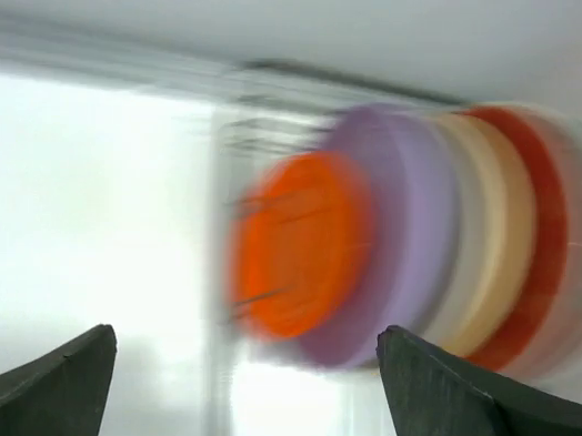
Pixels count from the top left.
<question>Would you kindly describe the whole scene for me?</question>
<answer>Several round, plate-like items in different colours stand on edge in a row, held in what looks like a wire rack. The surface around them is pale and bright, and the tips of two gripper fingers show at the bottom. The picture is quite blurry.</answer>
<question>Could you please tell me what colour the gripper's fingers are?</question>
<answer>Black</answer>
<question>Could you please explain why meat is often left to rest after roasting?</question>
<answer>Resting lets the juices settle back into the meat, so less is lost when it is carved.</answer>
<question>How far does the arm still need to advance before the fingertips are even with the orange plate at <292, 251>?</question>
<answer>About 13.9 centimetres.</answer>
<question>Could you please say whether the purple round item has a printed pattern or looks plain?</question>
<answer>It looks plain, with no printed pattern visible through the blur.</answer>
